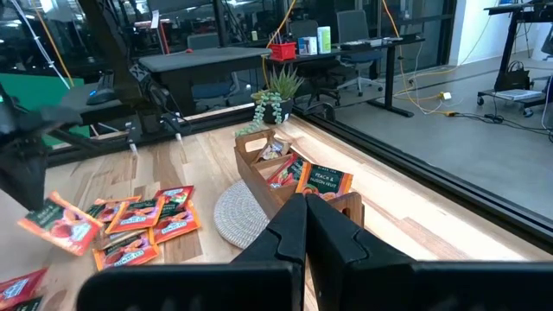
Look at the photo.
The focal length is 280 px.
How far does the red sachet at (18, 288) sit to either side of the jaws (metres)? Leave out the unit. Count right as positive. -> -0.301
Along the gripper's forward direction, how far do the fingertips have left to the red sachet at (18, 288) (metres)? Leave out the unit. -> 0.137
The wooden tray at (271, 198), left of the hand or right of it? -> left
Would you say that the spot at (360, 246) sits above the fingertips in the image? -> no
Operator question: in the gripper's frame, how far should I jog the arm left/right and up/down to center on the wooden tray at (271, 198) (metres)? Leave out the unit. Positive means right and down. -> -0.024, 0.110
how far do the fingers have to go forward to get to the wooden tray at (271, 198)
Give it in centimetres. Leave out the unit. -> 20.2
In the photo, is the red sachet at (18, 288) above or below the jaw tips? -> below
